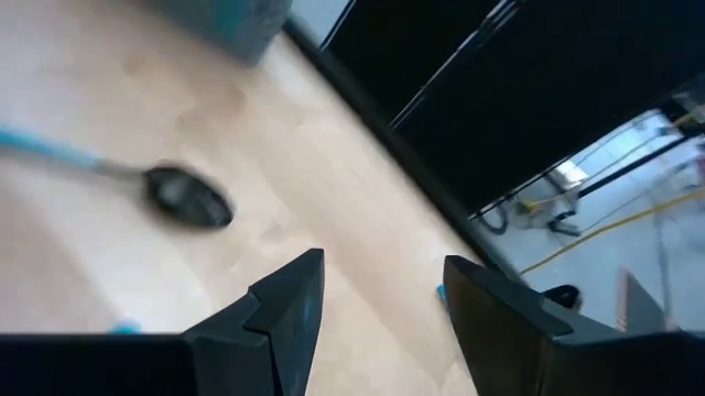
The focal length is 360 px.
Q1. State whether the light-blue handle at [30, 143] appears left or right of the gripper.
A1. I'm going with left.

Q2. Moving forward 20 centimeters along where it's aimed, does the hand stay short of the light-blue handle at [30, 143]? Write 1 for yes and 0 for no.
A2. 0

